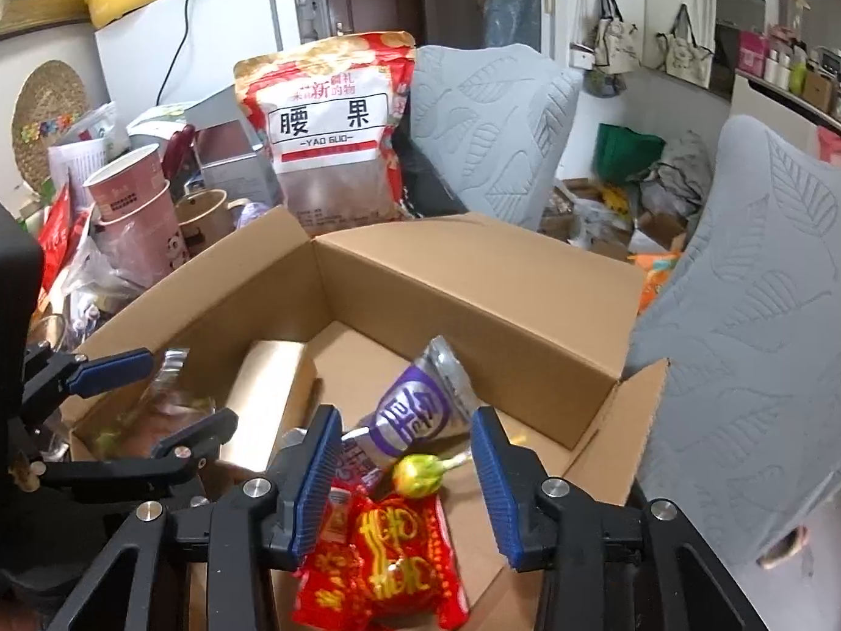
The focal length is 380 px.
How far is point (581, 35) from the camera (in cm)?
122.9
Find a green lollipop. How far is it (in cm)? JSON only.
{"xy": [417, 472], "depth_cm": 19.2}
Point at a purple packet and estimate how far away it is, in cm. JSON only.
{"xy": [407, 417], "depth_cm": 20.1}
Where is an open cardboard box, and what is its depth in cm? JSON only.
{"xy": [475, 289], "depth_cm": 22.6}
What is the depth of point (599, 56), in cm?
125.4
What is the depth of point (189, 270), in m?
0.218
